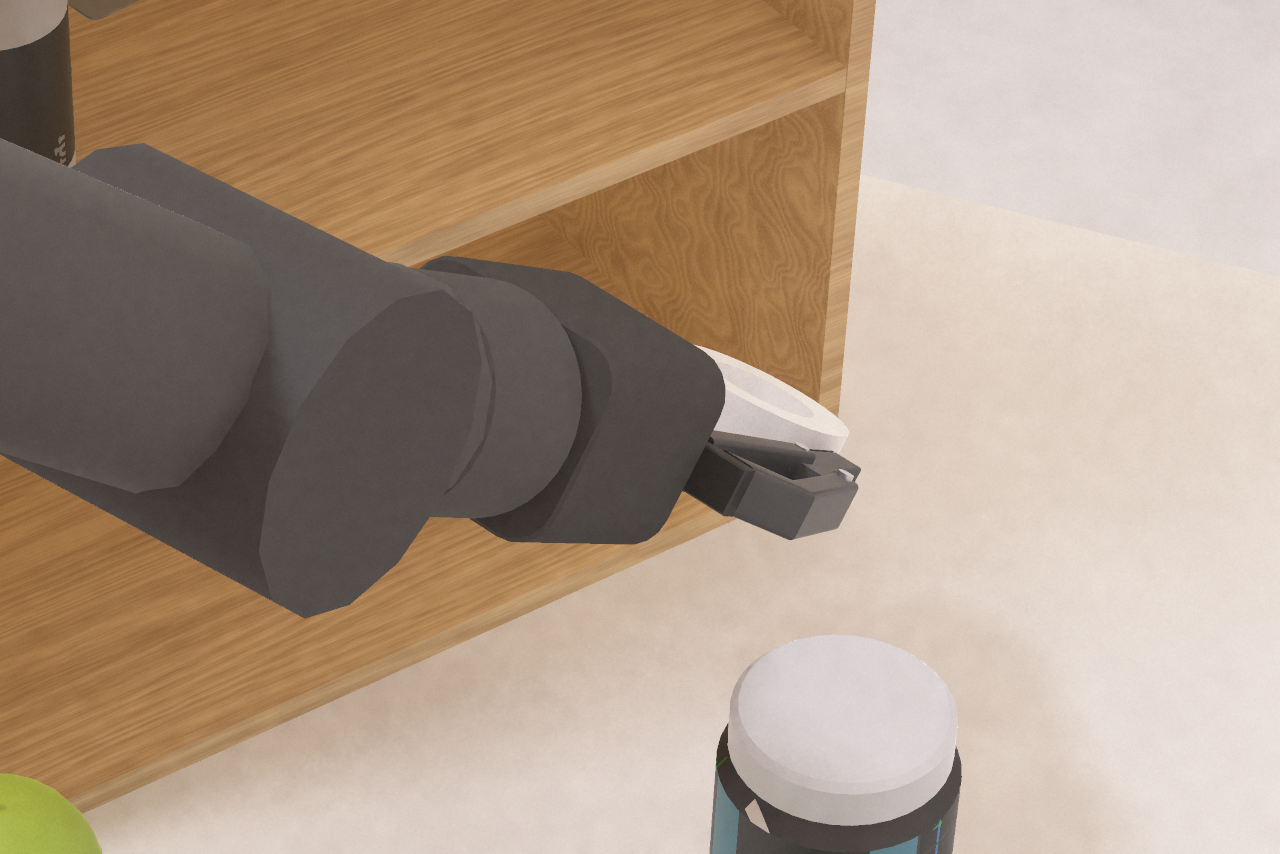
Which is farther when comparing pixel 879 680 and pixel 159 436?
pixel 879 680

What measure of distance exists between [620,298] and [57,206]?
0.590 meters

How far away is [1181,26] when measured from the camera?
3096 millimetres

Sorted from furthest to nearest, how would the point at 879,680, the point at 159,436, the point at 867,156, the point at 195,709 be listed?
the point at 867,156
the point at 195,709
the point at 879,680
the point at 159,436

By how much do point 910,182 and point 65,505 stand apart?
1.623 meters

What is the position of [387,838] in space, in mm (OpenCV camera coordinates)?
(-72, 118, 1284)

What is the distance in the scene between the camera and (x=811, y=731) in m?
1.126

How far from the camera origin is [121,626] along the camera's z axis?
4.378ft

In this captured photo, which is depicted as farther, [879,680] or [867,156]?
[867,156]

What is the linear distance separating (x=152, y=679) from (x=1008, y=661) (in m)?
0.256

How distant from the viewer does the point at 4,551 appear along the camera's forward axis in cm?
135.8

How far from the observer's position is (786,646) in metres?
1.149

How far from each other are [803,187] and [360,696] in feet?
0.662

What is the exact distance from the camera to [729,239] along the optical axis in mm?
1395

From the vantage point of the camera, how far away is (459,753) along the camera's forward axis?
131.1 cm

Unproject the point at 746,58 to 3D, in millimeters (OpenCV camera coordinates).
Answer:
(31, -107, 1306)

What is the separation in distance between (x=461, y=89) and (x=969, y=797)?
0.253 meters

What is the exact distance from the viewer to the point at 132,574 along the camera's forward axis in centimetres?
135.2

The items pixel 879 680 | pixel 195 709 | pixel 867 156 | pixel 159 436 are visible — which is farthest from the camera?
pixel 867 156

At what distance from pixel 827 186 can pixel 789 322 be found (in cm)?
6.2

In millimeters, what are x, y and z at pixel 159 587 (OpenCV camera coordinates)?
(-144, 48, 1348)

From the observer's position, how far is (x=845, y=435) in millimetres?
1238
